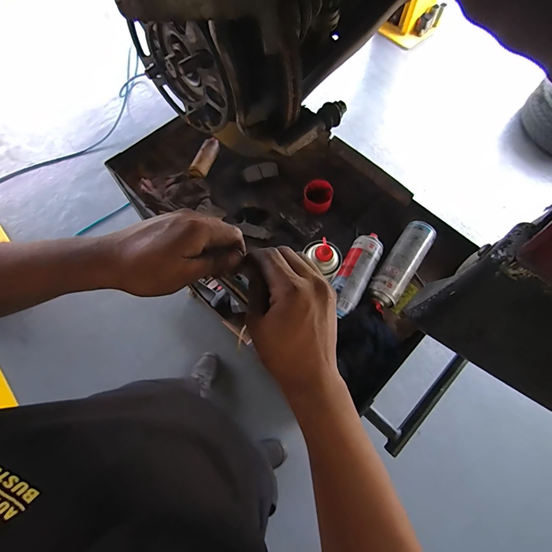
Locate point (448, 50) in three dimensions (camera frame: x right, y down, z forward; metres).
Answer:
(1.113, -1.454, 2.097)

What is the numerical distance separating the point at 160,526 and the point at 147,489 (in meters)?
0.029

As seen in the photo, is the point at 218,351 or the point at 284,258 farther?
the point at 218,351

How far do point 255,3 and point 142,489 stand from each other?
0.346 meters

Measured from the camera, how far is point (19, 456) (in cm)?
21.5

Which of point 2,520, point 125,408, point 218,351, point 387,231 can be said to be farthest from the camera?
point 218,351

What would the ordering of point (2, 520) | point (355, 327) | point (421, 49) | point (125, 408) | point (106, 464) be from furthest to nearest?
point (421, 49) → point (355, 327) → point (125, 408) → point (106, 464) → point (2, 520)

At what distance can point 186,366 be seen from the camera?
136.5 centimetres

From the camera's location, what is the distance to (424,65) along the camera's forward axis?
209.7cm

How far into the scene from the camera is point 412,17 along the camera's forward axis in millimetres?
1988

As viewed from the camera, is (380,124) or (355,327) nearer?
(355,327)

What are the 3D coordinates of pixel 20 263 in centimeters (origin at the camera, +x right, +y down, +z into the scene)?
(-20.7, -1.0, 26.4)

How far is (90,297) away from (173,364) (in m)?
0.587

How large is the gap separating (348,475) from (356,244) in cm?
49.0

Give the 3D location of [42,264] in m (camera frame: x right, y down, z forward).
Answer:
(-0.192, -0.010, 0.267)

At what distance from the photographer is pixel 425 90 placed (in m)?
2.079

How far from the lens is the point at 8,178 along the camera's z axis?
1701mm

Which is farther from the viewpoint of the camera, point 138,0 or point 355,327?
point 355,327

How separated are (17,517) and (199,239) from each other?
212 millimetres

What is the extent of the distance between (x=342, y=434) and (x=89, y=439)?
209 mm

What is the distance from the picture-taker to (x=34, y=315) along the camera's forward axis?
4.978 feet

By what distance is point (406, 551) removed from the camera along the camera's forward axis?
0.255 m

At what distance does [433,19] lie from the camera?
2.040 metres
